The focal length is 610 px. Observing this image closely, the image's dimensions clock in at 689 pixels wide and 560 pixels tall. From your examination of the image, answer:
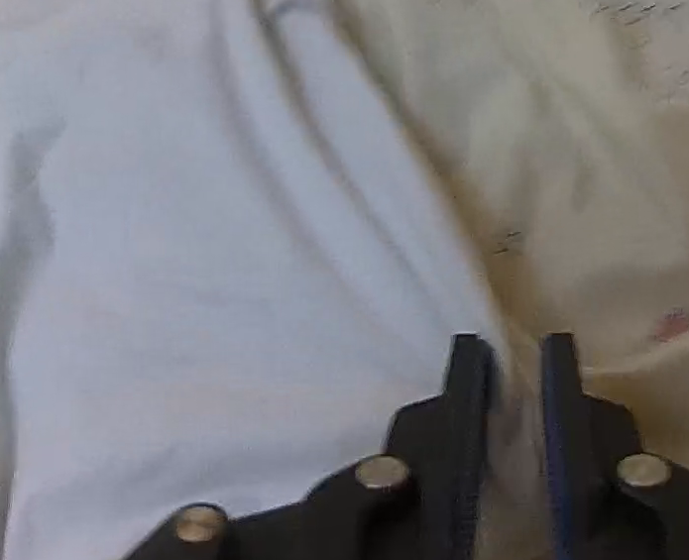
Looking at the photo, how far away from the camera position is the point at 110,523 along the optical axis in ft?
0.514

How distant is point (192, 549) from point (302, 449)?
0.223ft

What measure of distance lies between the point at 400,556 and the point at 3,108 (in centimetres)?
25.6

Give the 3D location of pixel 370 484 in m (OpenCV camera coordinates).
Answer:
(0.002, 0.028, 0.081)

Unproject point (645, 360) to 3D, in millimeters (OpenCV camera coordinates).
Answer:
(60, 18, 113)

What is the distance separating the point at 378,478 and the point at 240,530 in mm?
21

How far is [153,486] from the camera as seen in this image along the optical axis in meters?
0.154

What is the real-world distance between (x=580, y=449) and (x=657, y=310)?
1.87 inches

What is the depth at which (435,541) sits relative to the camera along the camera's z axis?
0.245ft

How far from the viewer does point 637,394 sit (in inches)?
4.45

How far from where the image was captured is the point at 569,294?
0.126 metres

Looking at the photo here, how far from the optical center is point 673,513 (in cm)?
6.7

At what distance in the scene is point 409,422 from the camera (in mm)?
96

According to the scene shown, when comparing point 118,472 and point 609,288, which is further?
point 118,472

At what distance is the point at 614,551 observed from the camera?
0.068 m

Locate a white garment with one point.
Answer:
[117,187]
